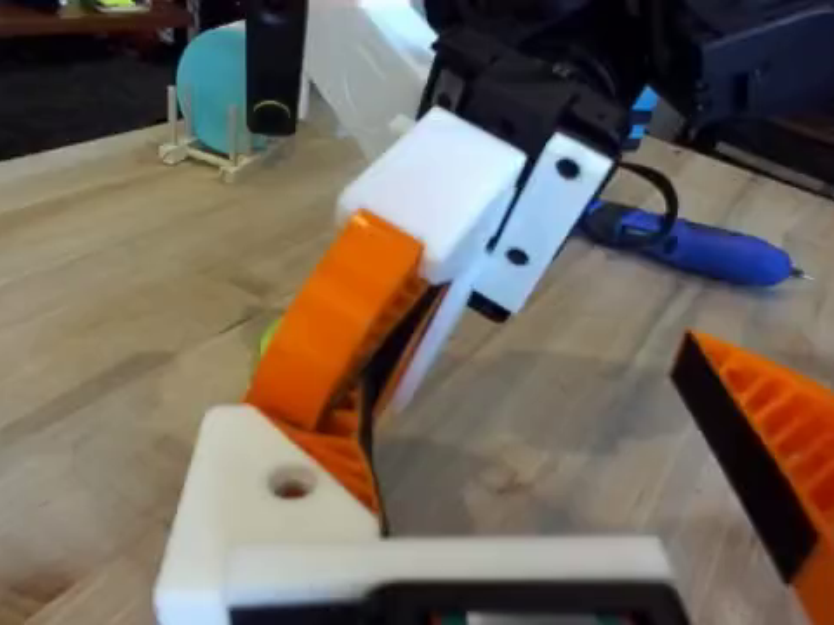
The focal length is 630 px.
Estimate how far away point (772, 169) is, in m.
1.510
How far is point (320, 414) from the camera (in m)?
0.134
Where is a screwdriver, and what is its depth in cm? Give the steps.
Location: (723, 254)
Edges: (692, 273), (705, 225)
Span in pixels = sqrt((705 - 692)^2 + (273 - 225)^2) = 50 px
Actual span: about 4.6 cm
Distance = focal length * actual span / span in pixels = 630 * 4.6 / 50 = 58.0 cm
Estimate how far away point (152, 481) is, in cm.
32.9
